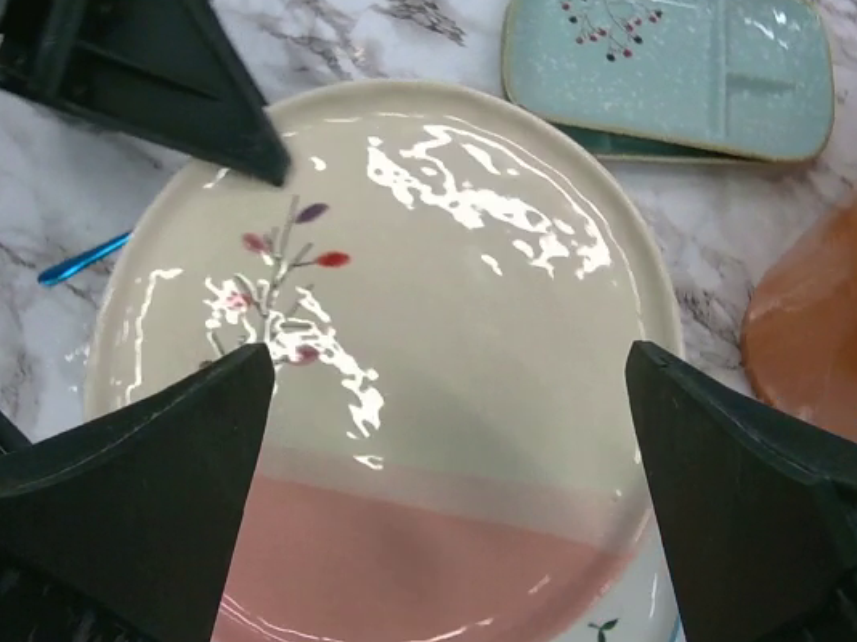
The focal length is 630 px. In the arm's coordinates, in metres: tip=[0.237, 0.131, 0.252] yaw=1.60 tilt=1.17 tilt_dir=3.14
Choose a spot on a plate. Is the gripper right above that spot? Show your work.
Plate: pixel (437, 320)
Going straight down, the gripper lands at: (441, 396)
Error right in the image ≈ -0.001 m
Error up in the image ≈ 0.027 m
Image right, in the arm's axes = (cos(yaw), sin(yaw)) = (cos(1.60), sin(1.60)) = (-0.029, 1.000)
Image up, in the arm's axes = (-sin(yaw), cos(yaw)) = (-1.000, -0.029)
Move = error right × image right + error up × image up = -0.001 × (-0.029, 1.000) + 0.027 × (-1.000, -0.029) = (-0.027, -0.002) m
Target = tip + move = (0.237, 0.131) + (-0.027, -0.002) = (0.210, 0.129) m
Length of the move = √((-0.027)² + (-0.002)²) = 0.027 m
Lined up (within 0.02 m)? 0.027 ≥ 0.02, so no
